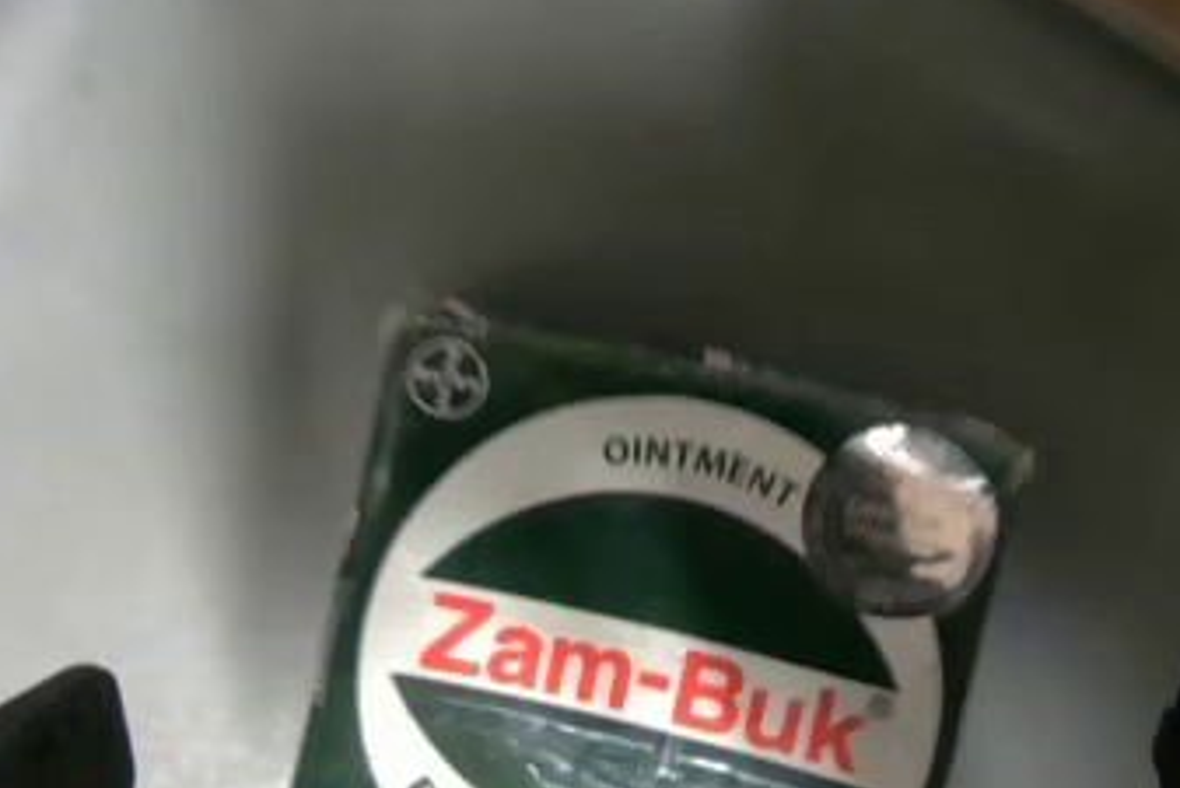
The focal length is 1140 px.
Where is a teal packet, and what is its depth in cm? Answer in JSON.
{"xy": [667, 590], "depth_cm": 10.7}
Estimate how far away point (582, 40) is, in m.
0.133
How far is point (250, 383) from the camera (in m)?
0.134
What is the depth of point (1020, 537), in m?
0.134
